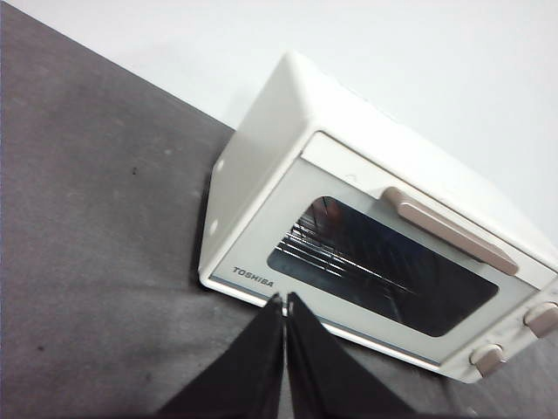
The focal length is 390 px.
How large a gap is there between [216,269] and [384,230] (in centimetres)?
14.8

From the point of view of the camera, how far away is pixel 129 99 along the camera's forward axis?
0.580 meters

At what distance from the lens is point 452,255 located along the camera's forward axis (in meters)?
0.351

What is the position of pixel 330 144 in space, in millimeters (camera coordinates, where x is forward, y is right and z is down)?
(280, 31, -46)

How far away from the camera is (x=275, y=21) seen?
0.624m

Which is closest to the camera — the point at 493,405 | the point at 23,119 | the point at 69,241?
the point at 69,241

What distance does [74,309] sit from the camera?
0.294 meters

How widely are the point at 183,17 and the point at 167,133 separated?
0.191 m

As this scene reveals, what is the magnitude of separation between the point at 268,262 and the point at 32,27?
52.1 cm

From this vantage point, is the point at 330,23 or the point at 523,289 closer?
the point at 523,289

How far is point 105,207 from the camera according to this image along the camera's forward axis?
0.391m

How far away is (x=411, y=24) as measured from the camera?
0.641m

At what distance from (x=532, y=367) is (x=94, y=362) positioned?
73.2 cm

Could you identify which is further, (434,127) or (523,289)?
(434,127)

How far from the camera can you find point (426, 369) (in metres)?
0.504

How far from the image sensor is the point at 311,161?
28.7 cm

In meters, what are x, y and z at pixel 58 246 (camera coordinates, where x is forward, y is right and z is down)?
(0.326, -0.185, 0.030)
